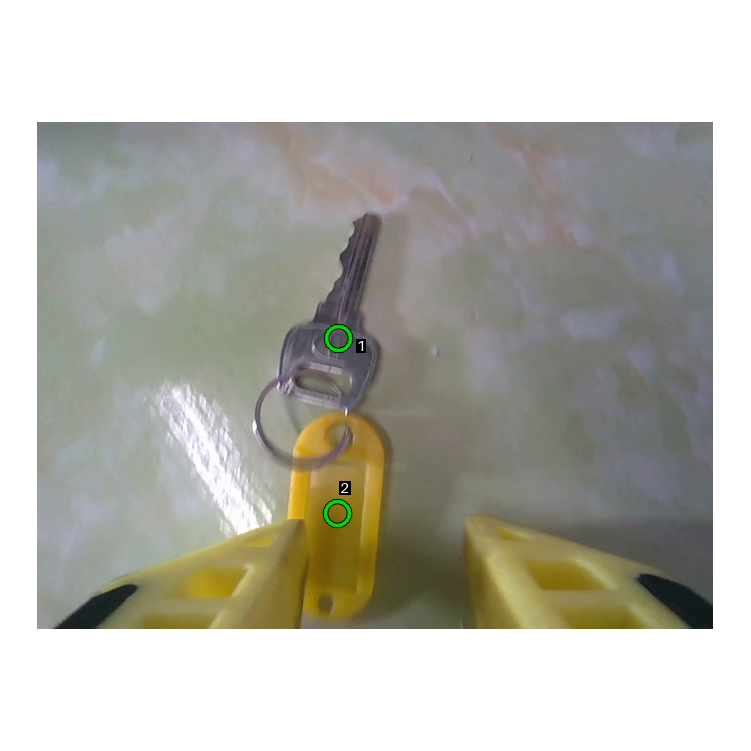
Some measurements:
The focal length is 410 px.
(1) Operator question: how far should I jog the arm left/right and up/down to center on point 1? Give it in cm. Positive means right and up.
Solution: -1.2, 3.7
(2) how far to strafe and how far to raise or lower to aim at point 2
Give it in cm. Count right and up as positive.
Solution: -1.2, 0.0
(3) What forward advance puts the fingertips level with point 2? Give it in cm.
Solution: 0.8
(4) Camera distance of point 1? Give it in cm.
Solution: 10.6
